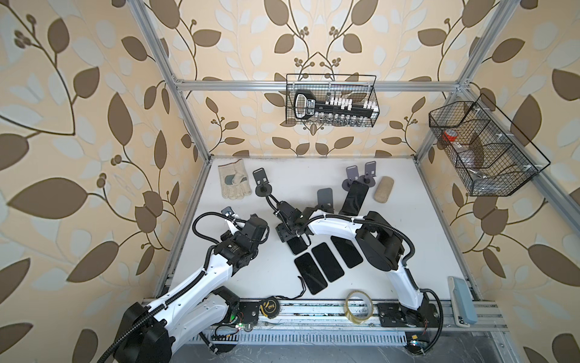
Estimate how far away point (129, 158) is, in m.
0.720
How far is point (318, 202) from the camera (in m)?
0.936
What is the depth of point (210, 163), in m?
1.245
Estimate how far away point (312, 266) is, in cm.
85.3
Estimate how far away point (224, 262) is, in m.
0.549
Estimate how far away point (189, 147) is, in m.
1.115
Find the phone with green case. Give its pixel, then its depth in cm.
(322, 253), 88.9 cm
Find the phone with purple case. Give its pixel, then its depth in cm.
(306, 265), 86.6 cm
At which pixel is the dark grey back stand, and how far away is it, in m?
(263, 188), 1.097 m
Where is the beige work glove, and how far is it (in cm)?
(233, 177), 112.4 cm
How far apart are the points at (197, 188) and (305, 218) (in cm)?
73.1
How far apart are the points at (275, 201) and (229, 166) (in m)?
0.472
